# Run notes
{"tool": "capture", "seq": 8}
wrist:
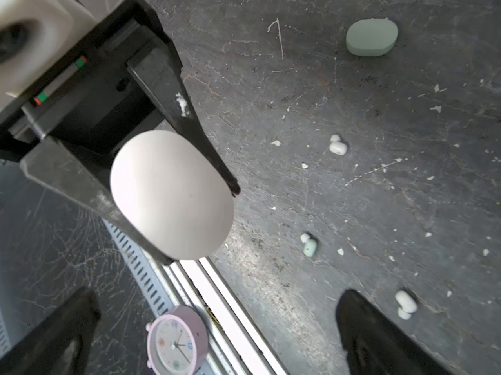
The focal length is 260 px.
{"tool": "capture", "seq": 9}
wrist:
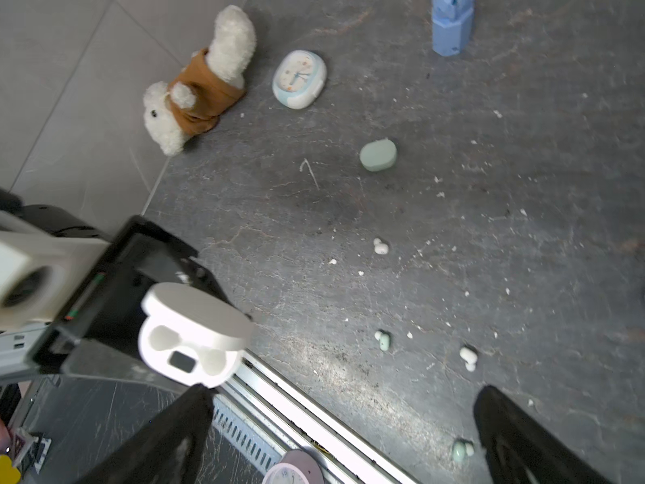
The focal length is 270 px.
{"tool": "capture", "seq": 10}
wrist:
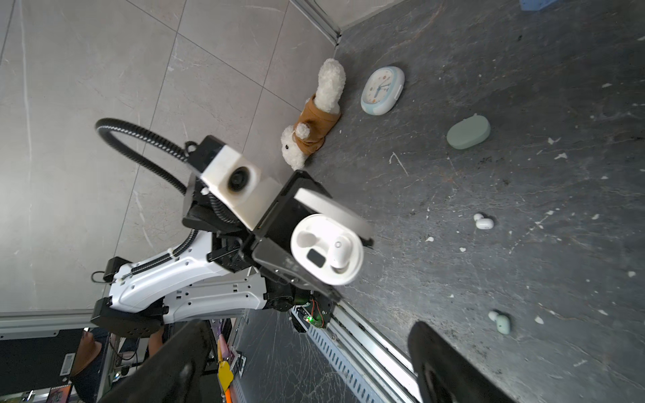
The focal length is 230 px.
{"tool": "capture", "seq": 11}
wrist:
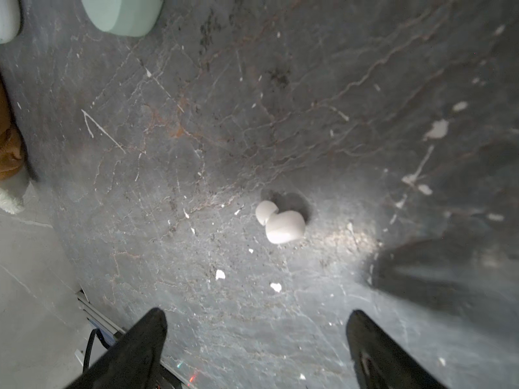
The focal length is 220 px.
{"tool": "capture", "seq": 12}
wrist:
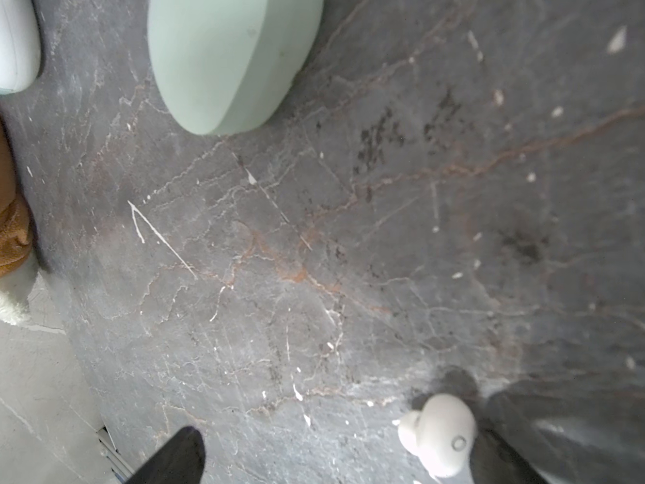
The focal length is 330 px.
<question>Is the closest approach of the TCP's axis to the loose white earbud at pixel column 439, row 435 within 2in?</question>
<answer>Yes.</answer>
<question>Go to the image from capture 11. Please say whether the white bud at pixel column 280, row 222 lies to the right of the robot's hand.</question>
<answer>Yes.</answer>
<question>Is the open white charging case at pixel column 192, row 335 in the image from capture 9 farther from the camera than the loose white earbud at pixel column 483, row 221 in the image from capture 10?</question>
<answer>No.</answer>
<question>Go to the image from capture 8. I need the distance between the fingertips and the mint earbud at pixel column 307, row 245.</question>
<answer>11in.</answer>
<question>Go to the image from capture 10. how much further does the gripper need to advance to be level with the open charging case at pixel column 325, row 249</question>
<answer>3in.</answer>
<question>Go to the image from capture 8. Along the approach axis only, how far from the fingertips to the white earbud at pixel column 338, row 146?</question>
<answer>10in.</answer>
